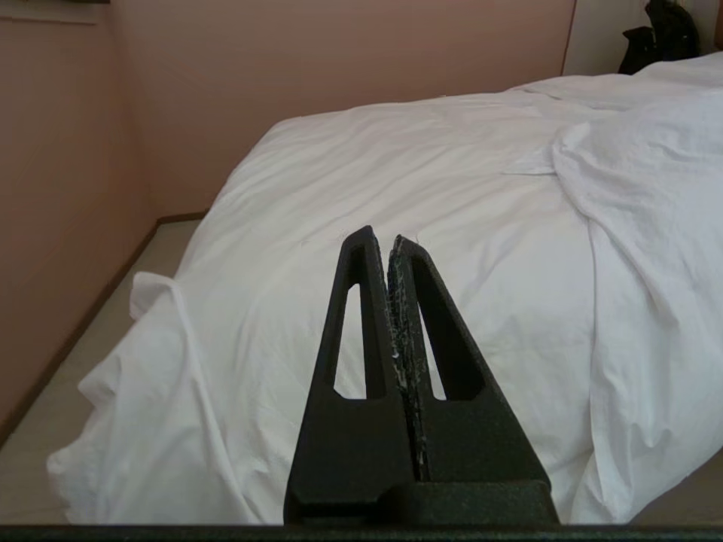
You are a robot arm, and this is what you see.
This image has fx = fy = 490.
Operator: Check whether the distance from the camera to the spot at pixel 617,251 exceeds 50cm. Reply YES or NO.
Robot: YES
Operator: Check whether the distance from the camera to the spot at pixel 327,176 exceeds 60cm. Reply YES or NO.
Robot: YES
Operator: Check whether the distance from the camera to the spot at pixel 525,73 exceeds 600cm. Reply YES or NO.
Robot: NO
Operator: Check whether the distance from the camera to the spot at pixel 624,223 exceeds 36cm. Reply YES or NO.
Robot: YES
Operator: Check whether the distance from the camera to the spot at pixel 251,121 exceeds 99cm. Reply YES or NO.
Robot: YES
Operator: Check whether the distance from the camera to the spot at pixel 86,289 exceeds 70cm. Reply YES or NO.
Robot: YES
